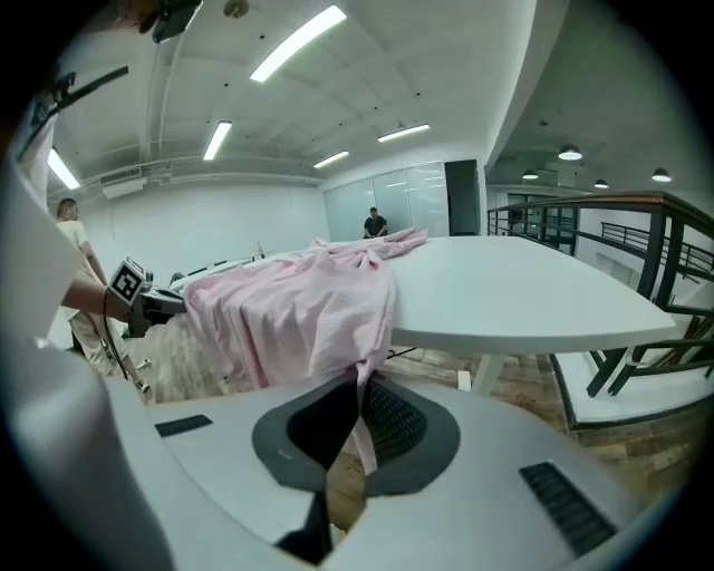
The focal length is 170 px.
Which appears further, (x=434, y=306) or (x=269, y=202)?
(x=269, y=202)

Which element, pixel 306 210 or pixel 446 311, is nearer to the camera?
pixel 446 311

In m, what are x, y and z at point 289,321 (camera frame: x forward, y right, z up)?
(0.168, -0.075, -0.036)

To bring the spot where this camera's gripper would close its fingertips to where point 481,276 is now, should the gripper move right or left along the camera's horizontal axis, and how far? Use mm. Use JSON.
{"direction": "right", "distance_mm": 174}

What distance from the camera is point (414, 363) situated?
101.7cm

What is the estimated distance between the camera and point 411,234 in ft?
1.784

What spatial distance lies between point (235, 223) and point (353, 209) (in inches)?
145.84

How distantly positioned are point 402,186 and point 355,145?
216.6 cm

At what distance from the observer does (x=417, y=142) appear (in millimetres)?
3716

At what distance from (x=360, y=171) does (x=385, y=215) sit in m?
1.747

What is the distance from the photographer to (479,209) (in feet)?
12.554

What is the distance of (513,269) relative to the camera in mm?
208

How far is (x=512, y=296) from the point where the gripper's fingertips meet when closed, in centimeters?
17.7

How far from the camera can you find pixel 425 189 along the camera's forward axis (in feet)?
13.973

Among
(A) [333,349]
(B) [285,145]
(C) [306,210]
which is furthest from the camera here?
(C) [306,210]

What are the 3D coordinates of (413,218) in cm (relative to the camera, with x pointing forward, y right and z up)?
(473.7, 160.6, 211.2)

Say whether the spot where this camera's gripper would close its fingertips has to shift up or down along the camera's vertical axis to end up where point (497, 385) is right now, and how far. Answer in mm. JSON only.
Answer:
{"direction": "down", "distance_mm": 481}

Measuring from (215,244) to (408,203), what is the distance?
17.701 feet

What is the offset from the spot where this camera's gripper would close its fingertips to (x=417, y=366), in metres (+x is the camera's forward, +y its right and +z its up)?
(0.878, 0.374, -0.451)

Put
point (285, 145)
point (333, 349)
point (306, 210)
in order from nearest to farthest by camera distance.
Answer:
point (333, 349) → point (285, 145) → point (306, 210)

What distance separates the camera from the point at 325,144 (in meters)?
4.125

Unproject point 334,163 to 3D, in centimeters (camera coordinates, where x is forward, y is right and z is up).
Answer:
(515.6, -93.5, 445.0)

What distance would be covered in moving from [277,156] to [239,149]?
113.8cm

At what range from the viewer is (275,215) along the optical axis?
4590mm

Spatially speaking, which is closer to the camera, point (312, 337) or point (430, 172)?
point (312, 337)

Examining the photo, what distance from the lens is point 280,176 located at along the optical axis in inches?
165.04

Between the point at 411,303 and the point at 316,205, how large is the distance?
6707mm
